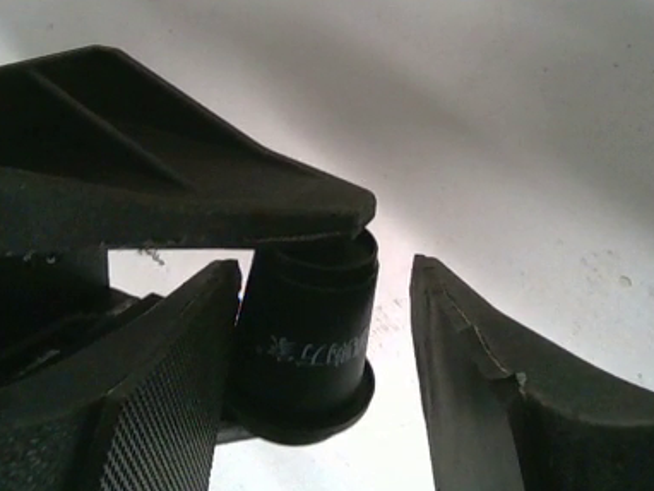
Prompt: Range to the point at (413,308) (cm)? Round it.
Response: 15 cm.

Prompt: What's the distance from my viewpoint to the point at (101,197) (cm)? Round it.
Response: 12 cm.

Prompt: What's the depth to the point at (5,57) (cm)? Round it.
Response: 44 cm.

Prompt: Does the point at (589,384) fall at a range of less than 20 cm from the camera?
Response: Yes.

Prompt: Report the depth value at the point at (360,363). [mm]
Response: 146 mm.

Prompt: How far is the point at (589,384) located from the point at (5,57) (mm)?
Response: 460 mm.

